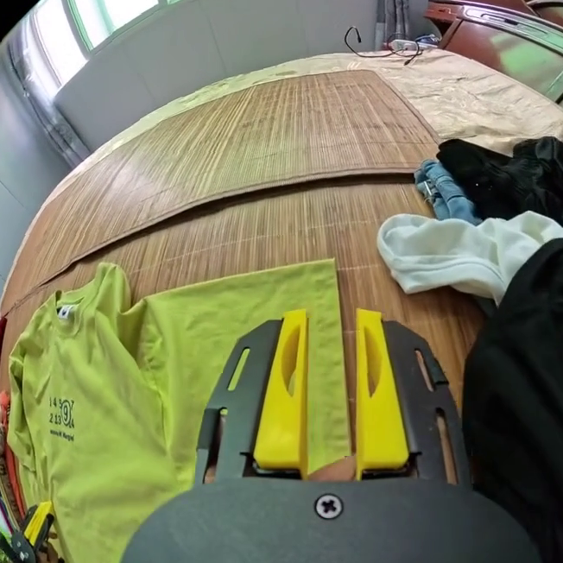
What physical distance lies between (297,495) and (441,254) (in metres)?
0.223

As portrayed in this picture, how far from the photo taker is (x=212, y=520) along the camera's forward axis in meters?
0.036

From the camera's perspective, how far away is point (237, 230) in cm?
30.8

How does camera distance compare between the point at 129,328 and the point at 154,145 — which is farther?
the point at 154,145

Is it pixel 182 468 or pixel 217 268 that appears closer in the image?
pixel 182 468

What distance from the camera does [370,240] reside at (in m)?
0.248

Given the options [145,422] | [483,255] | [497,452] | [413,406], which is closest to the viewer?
[413,406]

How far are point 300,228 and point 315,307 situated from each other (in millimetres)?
103

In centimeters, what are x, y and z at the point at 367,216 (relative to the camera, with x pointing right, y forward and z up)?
(9.6, 26.6, 7.8)

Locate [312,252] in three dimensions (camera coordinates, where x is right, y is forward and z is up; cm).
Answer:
(3.2, 26.0, 3.2)

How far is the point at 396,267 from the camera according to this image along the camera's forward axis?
0.684 ft

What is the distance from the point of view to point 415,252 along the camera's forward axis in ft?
0.674

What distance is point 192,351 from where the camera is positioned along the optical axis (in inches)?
9.38

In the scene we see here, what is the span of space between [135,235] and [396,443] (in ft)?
1.516

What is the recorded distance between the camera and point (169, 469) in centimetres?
18.3

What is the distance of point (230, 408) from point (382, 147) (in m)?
0.390

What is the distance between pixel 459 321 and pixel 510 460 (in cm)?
13.2

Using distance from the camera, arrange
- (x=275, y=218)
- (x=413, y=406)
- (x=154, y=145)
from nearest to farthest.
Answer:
(x=413, y=406) < (x=275, y=218) < (x=154, y=145)

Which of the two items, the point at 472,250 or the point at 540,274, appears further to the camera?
the point at 472,250

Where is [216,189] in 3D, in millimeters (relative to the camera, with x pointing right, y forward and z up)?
(-103, 361, 141)

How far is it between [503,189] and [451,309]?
0.445ft

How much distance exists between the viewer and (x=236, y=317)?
244mm

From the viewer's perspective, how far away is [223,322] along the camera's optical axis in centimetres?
24.6
